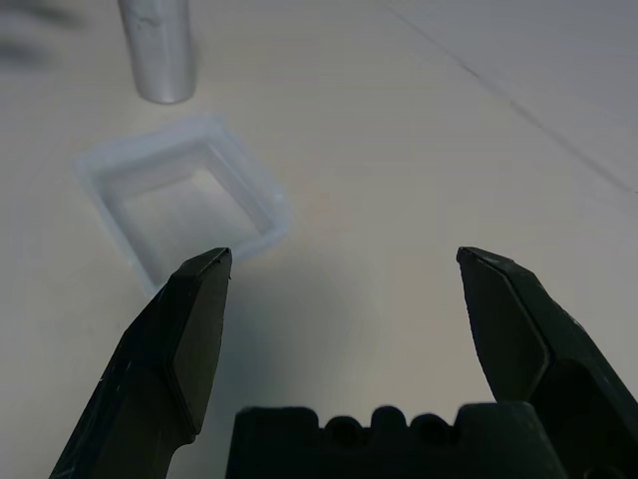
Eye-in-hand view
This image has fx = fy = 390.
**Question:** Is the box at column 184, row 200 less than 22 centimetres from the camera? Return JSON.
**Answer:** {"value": false}

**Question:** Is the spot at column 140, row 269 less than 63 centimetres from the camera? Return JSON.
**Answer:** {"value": true}

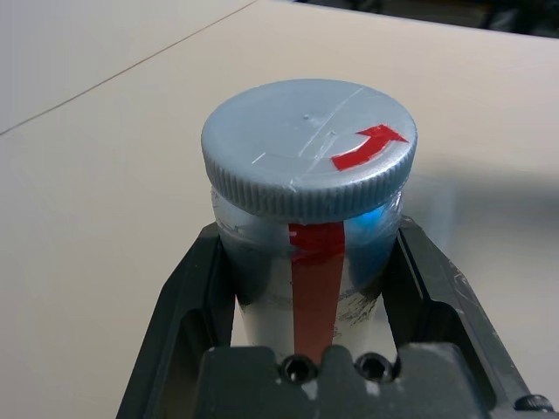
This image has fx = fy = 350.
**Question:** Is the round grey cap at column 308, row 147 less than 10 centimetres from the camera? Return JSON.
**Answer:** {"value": true}

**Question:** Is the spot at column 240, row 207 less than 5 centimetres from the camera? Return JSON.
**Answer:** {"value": false}

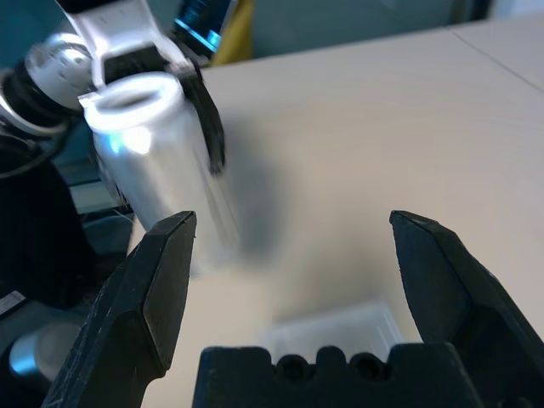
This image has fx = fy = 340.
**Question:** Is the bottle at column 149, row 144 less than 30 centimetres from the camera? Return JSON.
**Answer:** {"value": true}

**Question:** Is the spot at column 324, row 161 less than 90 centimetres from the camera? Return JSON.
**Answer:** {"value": true}

